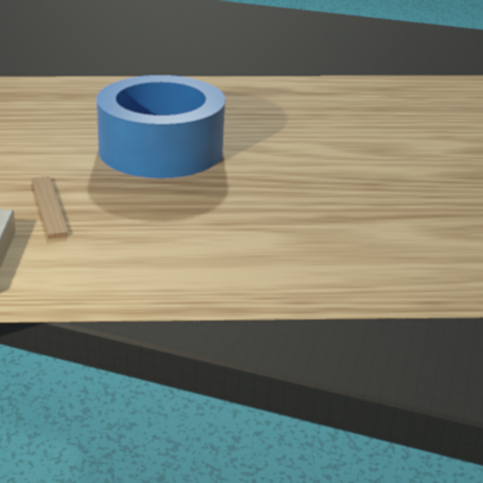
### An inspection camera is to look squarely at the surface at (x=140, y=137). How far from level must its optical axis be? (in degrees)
approximately 0 deg

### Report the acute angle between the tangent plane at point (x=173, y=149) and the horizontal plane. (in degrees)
approximately 90 deg

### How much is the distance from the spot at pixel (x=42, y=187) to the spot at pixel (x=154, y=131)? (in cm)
approximately 9.8 centimeters

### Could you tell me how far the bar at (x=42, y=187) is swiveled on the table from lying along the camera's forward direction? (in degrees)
approximately 21 deg

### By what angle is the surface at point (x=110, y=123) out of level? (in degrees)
approximately 90 deg

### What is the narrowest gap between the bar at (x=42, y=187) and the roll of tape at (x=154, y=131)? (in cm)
approximately 5.3 centimeters

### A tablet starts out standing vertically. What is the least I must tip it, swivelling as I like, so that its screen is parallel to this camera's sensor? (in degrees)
approximately 31 deg

